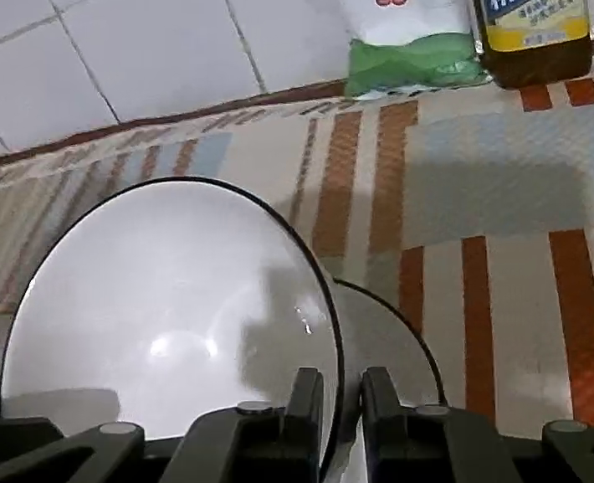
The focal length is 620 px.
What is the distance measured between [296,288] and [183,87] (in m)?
0.405

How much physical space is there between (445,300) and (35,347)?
202 mm

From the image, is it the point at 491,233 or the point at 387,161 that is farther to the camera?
the point at 387,161

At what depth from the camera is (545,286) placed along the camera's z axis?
0.293 metres

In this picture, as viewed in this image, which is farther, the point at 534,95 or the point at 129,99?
the point at 129,99

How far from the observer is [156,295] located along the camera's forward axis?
0.196m

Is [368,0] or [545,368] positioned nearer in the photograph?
[545,368]

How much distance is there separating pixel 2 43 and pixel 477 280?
0.476 metres

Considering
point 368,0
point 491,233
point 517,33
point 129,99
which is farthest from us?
point 129,99

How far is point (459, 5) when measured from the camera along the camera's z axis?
1.303 feet

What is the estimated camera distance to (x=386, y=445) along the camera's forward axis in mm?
99

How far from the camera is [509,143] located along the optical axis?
0.373 m

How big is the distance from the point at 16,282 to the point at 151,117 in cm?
20.0

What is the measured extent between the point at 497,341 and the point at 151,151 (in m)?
0.339

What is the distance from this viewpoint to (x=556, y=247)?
306 mm

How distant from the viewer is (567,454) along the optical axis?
7.9cm

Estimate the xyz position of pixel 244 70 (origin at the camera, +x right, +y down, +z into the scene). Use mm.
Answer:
(-45, -145, 515)

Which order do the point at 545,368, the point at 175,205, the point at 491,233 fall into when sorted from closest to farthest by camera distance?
the point at 175,205
the point at 545,368
the point at 491,233

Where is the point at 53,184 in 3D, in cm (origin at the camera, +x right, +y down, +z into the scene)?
(-22.6, -5.2, 54.5)

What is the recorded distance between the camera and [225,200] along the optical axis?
6.71 inches

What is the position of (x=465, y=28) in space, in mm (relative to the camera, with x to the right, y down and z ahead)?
(116, -149, 406)

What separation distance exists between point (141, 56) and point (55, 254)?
0.378 metres

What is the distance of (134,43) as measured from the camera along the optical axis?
1.670ft
